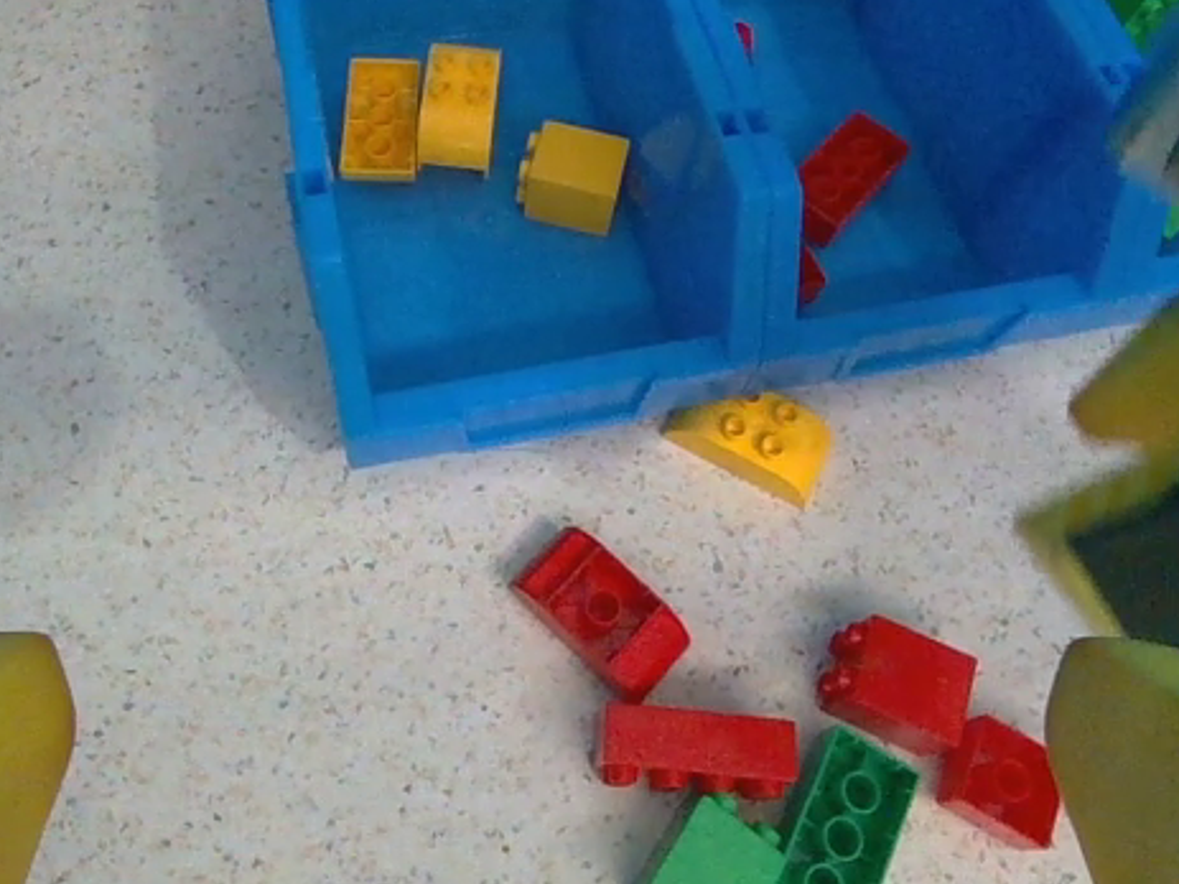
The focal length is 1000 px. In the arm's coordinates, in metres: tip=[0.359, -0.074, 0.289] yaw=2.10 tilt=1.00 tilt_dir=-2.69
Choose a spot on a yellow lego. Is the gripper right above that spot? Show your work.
Yellow lego: pixel (752, 439)
Spot straight below the gripper: (467, 841)
Error right in the image ≈ 0.105 m
Error up in the image ≈ 0.141 m
Image right, in the arm's axes = (cos(yaw), sin(yaw)) = (cos(2.10), sin(2.10)) = (-0.505, 0.863)
Image up, in the arm's axes = (-sin(yaw), cos(yaw)) = (-0.863, -0.505)
Move = error right · image right + error up · image up = 0.105 · (-0.505, 0.863) + 0.141 · (-0.863, -0.505) = (-0.175, 0.019) m
Goal = tip + move = (0.359, -0.074) + (-0.175, 0.019) = (0.184, -0.055) m
Length of the move = √((-0.175)² + 0.019²) = 0.176 m
Lined up (within 0.02 m)? 0.176 ≥ 0.02, so no
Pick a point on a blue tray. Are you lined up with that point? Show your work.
Blue tray: pixel (492, 403)
Spot straight below the gripper: (467, 841)
Error right in the image ≈ 0.001 m
Error up in the image ≈ 0.134 m
Image right, in the arm's axes = (cos(yaw), sin(yaw)) = (cos(2.10), sin(2.10)) = (-0.505, 0.863)
Image up, in the arm's axes = (-sin(yaw), cos(yaw)) = (-0.863, -0.505)
Move = error right · image right + error up · image up = 0.001 · (-0.505, 0.863) + 0.134 · (-0.863, -0.505) = (-0.116, -0.067) m
Goal = tip + move = (0.359, -0.074) + (-0.116, -0.067) = (0.243, -0.141) m
Length of the move = √((-0.116)² + (-0.067)²) = 0.134 m
Lined up (within 0.02 m)? 0.134 ≥ 0.02, so no
